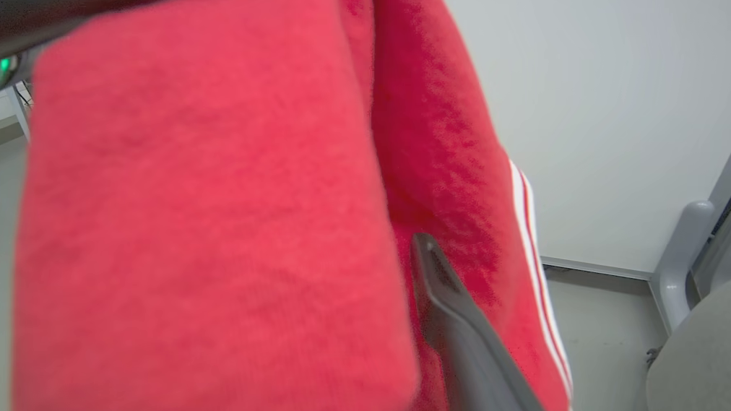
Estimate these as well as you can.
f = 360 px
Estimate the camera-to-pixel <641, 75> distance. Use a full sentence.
Along the camera's viewing axis, pixel <641, 75> is 19.3in out.

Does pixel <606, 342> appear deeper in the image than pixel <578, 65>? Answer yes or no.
Yes

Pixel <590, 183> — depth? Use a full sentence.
Pixel <590, 183> has a depth from the camera of 23.4in.

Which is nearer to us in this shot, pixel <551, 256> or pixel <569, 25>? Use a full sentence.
Between pixel <551, 256> and pixel <569, 25>, the one closer to the camera is pixel <569, 25>.

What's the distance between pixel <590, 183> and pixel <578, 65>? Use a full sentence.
The segment joining pixel <590, 183> and pixel <578, 65> has a length of 7.8in.

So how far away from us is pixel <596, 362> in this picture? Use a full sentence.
The camera is separated from pixel <596, 362> by 23.1in.

